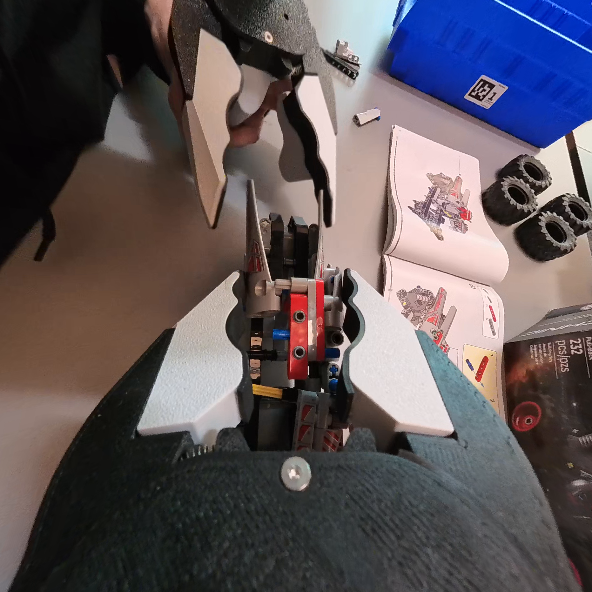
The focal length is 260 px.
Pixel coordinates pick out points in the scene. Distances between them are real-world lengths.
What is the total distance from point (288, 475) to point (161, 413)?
35mm

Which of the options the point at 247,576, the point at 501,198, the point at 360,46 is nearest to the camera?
the point at 247,576

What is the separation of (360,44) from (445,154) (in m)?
0.211

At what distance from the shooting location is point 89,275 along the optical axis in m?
0.187

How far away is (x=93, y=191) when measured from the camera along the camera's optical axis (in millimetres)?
209

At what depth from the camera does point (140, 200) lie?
0.216m

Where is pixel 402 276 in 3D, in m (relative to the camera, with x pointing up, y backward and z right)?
(0.018, -0.241, 0.100)

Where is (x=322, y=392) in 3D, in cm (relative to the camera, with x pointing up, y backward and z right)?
(-4.6, -12.1, 1.3)

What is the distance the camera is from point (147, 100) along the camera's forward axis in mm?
251

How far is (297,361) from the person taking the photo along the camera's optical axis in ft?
0.374

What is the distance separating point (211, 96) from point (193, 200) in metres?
0.101

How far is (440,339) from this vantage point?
0.235 meters

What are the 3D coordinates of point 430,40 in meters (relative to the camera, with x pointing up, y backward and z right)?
(0.314, -0.314, 0.166)

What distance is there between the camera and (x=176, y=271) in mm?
204

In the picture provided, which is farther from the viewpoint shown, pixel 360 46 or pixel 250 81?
pixel 360 46

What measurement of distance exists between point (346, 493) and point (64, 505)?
0.053 meters

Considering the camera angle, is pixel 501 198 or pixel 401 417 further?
pixel 501 198

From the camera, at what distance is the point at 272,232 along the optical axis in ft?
0.526

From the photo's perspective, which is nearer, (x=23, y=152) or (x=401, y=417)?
(x=401, y=417)

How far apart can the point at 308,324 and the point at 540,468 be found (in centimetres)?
22.6

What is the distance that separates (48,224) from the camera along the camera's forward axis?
0.629 feet

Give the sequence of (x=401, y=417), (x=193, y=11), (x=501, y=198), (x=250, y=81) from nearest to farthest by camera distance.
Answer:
1. (x=401, y=417)
2. (x=193, y=11)
3. (x=250, y=81)
4. (x=501, y=198)
